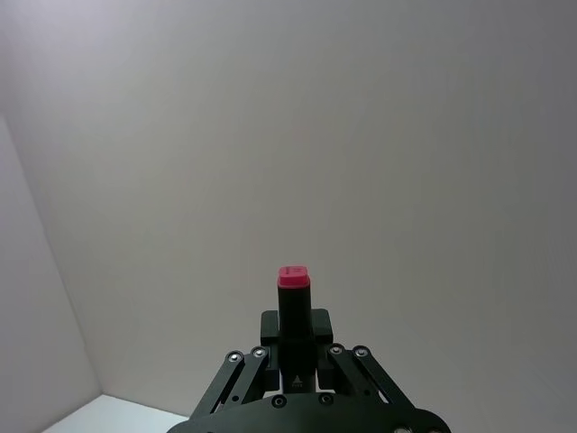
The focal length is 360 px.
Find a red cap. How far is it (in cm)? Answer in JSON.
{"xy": [293, 277], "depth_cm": 15.0}
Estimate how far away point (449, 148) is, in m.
0.268
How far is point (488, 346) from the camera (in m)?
0.289
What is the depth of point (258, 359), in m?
0.144
